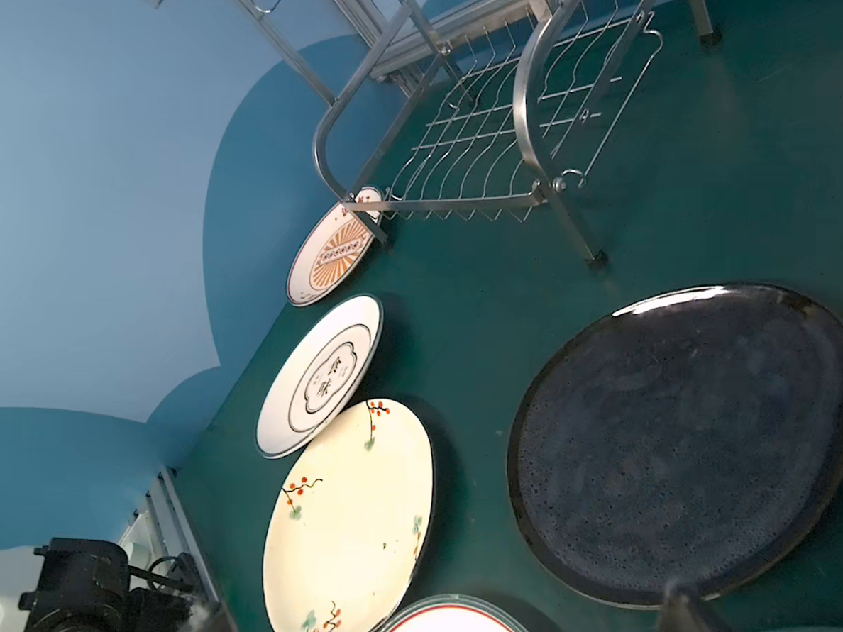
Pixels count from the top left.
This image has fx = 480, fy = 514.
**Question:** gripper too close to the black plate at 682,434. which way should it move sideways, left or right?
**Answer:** left

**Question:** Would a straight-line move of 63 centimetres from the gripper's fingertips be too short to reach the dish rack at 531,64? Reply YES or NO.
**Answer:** NO

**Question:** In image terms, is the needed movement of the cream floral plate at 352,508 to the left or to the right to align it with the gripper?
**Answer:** right

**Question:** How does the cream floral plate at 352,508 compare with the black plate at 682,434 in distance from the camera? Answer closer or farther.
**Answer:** farther

